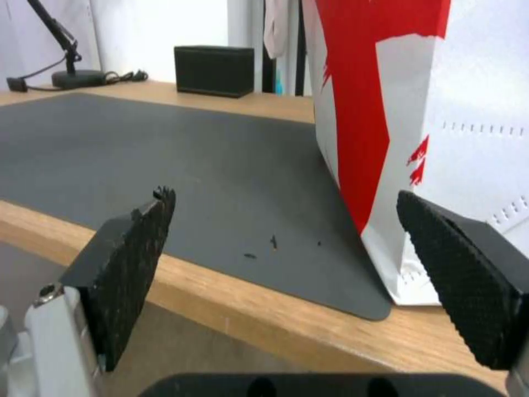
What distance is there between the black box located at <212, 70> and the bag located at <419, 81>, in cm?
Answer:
66.2
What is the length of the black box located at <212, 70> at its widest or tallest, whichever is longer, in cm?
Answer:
22.6
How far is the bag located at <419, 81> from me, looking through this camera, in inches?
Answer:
6.0
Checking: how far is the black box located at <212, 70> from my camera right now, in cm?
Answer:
73.2
